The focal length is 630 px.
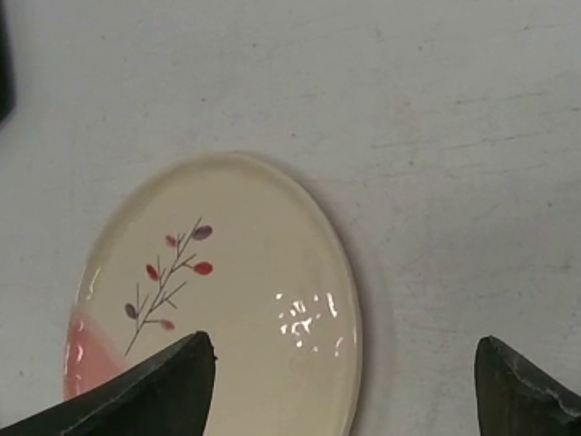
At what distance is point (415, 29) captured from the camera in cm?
29.7

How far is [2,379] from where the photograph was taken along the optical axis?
0.46 meters

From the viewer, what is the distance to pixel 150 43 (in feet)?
1.39

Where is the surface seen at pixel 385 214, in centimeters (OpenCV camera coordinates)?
(4.4, -0.1, 28.6)

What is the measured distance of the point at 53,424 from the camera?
0.09 metres

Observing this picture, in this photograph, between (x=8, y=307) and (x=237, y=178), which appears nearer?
(x=237, y=178)

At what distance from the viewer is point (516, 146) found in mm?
253

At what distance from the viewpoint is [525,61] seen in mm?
258

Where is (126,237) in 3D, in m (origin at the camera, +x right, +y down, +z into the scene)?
(-0.099, 0.013, 0.399)

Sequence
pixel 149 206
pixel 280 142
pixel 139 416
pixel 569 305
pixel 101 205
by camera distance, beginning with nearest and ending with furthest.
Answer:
1. pixel 139 416
2. pixel 569 305
3. pixel 280 142
4. pixel 149 206
5. pixel 101 205

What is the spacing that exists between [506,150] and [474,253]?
0.04m

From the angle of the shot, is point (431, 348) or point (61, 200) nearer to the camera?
point (431, 348)

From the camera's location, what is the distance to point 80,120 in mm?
456

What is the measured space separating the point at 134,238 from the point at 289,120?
0.13m

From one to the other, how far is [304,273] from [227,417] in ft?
0.28

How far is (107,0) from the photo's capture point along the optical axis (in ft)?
1.53

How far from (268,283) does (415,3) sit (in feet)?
0.50

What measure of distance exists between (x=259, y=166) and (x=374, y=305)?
0.10 meters

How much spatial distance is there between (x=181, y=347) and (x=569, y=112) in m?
0.18

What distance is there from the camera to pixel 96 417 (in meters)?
0.10

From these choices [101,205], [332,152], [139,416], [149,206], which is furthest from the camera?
[101,205]

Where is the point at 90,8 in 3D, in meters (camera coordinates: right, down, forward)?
(-0.139, -0.146, 0.476)
